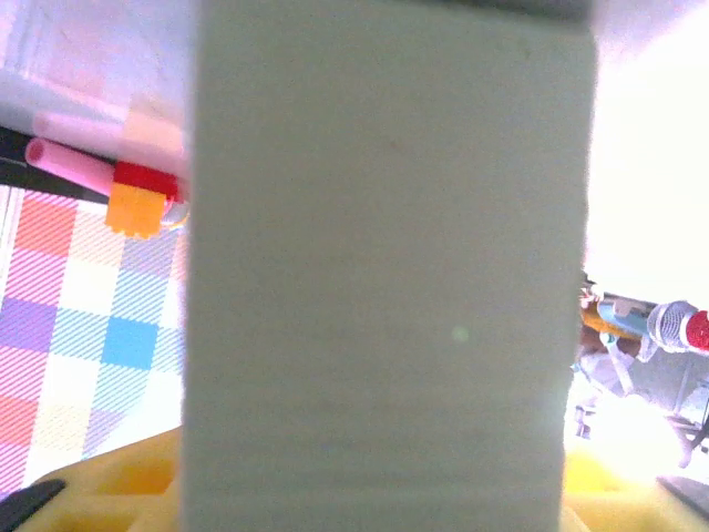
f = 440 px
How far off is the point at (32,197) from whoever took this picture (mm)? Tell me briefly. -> Depth: 745 millimeters.
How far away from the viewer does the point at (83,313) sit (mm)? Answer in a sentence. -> The camera is 775 millimeters from the point at (83,313).
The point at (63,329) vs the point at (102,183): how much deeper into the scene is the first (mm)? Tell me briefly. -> Roughly 399 millimeters farther from the camera.
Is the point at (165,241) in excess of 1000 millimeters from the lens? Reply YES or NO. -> NO
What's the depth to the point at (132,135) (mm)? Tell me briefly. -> Somewhere near 207 millimeters.
